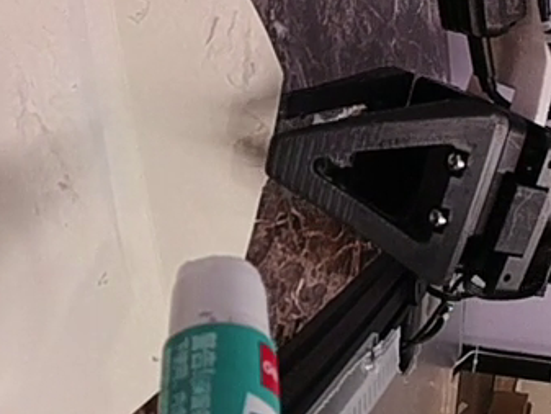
Q: What's the camera depth reading for the spot at pixel (250,292)?
A: The spot at pixel (250,292) lies at roughly 113 millimeters from the camera.
Q: What's the camera depth reading for the spot at pixel (90,316)?
A: The spot at pixel (90,316) lies at roughly 175 millimeters from the camera.
Q: What's the camera depth reading for the spot at pixel (38,23)?
A: The spot at pixel (38,23) lies at roughly 152 millimeters from the camera.
